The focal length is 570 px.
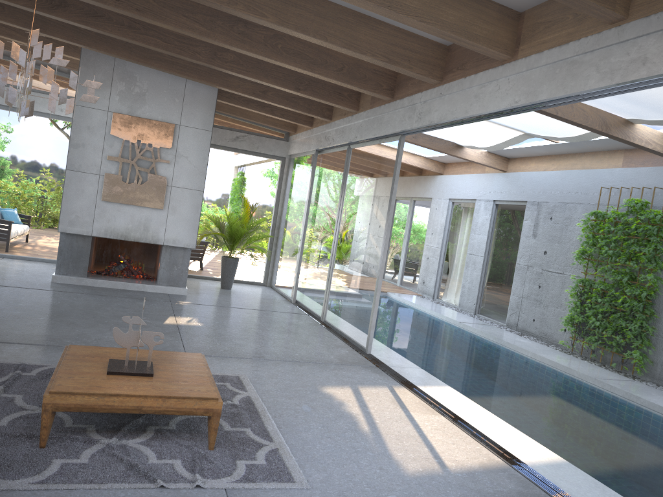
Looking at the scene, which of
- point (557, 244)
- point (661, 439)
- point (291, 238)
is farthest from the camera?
point (291, 238)

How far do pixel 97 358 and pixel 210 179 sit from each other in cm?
758

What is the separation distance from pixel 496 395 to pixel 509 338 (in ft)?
12.3

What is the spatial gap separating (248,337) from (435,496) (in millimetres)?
3895

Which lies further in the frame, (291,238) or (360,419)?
(291,238)

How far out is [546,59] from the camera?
14.2 feet

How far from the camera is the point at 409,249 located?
15607mm

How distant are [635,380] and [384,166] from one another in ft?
15.2

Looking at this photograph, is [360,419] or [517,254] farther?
[517,254]

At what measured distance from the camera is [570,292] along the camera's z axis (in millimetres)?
9701

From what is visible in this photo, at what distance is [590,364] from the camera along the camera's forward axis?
8.65 meters

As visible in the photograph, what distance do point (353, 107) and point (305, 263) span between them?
3122 mm

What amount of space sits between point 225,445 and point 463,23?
3.64 m

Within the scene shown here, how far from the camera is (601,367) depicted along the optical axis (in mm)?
8622

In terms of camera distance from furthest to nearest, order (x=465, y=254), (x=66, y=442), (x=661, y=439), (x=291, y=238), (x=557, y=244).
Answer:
(x=465, y=254)
(x=291, y=238)
(x=557, y=244)
(x=661, y=439)
(x=66, y=442)

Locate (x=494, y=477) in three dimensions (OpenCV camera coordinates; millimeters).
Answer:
(1127, 1589, 3974)

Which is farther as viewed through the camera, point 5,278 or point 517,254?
point 517,254

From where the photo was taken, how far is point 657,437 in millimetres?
5738

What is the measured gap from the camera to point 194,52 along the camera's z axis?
729 centimetres

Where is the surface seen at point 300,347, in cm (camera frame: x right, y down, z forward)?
(-38, 120, 695)

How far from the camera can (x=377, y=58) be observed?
5.61 m

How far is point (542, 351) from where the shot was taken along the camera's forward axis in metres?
9.19

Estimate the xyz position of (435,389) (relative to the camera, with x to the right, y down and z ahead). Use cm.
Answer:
(108, 148, 599)
